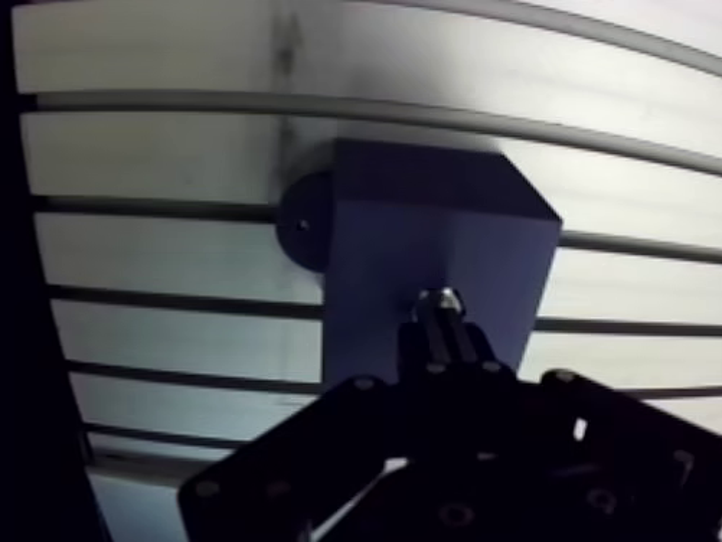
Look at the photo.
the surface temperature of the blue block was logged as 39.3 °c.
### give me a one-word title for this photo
gripper

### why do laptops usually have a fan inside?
the fan blows hot air out so the processor and other parts don't overheat.

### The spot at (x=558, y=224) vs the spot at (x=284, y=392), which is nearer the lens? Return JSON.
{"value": "spot at (x=558, y=224)"}

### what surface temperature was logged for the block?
39.3 °c

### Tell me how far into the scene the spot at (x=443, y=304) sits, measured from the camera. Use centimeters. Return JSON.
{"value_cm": 17.7}

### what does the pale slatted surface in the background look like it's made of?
metal, by the look of it

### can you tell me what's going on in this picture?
a dark robot gripper is reaching toward a dark blue block that sits against a pale surface with long slots or grooves, with a round disc beside the block.

